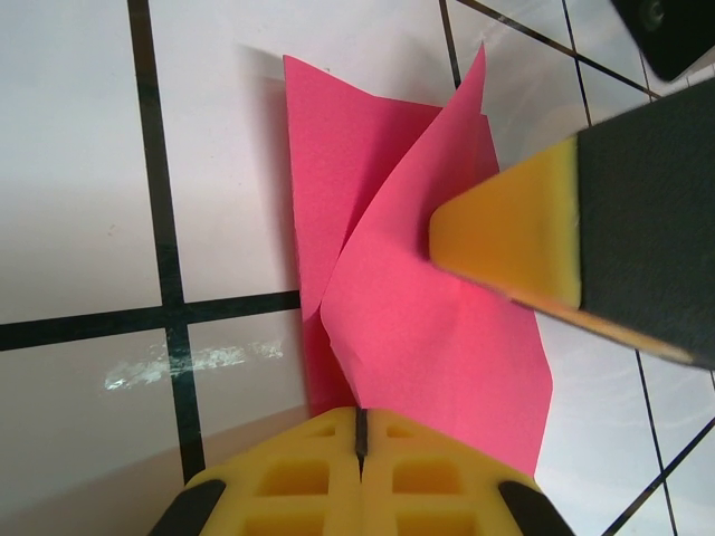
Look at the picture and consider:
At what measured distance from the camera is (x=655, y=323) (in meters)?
0.082

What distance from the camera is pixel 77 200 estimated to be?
0.074m

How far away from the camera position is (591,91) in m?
0.218

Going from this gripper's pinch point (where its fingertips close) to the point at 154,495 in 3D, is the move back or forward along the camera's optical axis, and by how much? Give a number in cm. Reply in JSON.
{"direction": "back", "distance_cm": 1.9}

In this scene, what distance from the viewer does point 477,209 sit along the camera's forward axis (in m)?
0.104

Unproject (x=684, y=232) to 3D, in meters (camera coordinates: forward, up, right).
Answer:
(0.081, 0.007, 0.061)

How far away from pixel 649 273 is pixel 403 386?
5.8cm

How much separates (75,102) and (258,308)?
5.0 centimetres

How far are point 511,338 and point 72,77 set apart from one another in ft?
0.429

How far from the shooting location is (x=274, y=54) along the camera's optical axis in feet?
0.341

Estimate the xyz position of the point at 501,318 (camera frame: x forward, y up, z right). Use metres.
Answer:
(0.139, -0.015, 0.046)

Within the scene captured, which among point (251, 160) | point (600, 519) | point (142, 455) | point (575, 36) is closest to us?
point (142, 455)

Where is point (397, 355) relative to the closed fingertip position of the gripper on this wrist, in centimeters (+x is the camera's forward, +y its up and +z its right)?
(1.6, 1.3, 0.9)

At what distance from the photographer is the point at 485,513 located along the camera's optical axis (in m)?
0.057

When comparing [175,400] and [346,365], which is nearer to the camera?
[175,400]

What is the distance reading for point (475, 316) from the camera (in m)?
0.131

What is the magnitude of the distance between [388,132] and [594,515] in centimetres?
15.2

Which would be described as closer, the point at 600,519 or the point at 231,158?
the point at 231,158

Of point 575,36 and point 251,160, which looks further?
point 575,36

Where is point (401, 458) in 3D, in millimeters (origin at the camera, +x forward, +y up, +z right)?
(71, -30, 7)

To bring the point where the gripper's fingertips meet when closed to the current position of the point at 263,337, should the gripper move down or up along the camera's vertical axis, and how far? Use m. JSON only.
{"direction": "up", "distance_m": 0.020}

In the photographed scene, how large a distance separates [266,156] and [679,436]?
9.42 inches

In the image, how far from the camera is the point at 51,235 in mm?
71

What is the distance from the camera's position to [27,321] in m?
0.068

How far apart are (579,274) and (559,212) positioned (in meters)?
0.013

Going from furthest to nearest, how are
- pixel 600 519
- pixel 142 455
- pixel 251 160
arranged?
pixel 600 519
pixel 251 160
pixel 142 455

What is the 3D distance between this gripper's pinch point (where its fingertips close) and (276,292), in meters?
0.035
